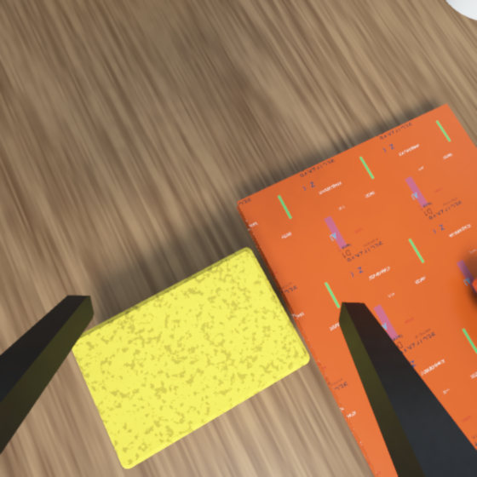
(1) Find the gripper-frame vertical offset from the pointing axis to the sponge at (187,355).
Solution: Moving 1.4 in down aligns it.
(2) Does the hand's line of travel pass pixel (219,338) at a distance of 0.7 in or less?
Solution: No.
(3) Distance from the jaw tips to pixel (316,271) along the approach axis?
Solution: About 2.3 in along the axis.
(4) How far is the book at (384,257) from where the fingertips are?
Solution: I'd put it at 4.3 in.
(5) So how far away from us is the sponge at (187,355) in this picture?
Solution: Estimated at 5.6 in.
